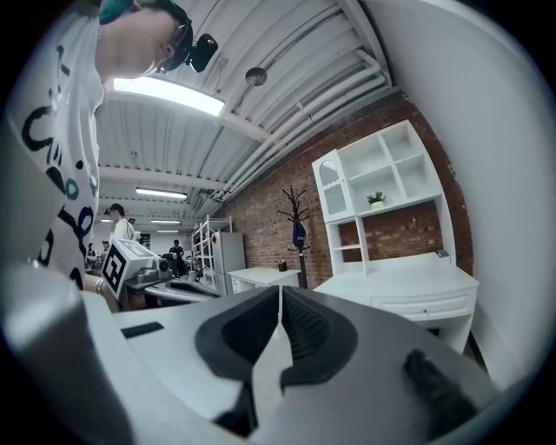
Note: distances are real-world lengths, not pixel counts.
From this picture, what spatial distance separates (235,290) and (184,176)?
280.4 centimetres

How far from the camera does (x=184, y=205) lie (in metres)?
4.060

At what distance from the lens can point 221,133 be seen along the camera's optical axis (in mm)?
1810

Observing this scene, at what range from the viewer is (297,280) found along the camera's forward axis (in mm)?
1686

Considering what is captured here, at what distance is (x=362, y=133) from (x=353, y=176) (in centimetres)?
56.1

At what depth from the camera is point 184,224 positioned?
477.3 centimetres

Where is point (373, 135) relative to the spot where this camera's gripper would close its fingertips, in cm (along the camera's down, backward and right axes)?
(-80.2, -76.3, 82.0)

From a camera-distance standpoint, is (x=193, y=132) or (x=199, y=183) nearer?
(x=193, y=132)

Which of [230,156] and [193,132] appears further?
[230,156]

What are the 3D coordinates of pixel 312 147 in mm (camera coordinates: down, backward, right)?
(-1059, -1698, 460)

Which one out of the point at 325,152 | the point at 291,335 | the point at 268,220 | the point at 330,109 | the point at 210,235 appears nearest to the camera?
the point at 291,335

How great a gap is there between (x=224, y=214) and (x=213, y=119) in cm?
290.8

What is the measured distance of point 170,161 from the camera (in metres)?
2.067

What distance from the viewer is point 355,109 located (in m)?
1.209

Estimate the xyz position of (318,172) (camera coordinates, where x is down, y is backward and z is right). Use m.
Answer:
(-0.500, -1.262, 0.391)

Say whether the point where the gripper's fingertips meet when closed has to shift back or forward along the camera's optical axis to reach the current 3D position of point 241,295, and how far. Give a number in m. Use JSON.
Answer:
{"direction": "back", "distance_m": 0.022}

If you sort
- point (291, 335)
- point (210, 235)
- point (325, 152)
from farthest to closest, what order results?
1. point (210, 235)
2. point (325, 152)
3. point (291, 335)

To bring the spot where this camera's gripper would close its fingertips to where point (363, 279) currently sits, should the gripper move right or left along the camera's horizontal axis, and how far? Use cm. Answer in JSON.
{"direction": "right", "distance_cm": 65.5}

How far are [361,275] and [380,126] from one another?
1553mm

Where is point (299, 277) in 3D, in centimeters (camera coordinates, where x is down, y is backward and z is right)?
(76.6, -169.6, 26.2)

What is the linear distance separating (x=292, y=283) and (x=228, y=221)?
245.4cm

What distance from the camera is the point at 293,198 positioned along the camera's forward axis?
4.985ft

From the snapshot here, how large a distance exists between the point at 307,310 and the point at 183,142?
2746 mm

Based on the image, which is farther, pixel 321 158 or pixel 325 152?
pixel 325 152

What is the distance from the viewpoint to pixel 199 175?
2.824 meters

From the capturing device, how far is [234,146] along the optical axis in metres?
2.170

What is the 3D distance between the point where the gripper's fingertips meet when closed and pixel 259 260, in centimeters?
250.2
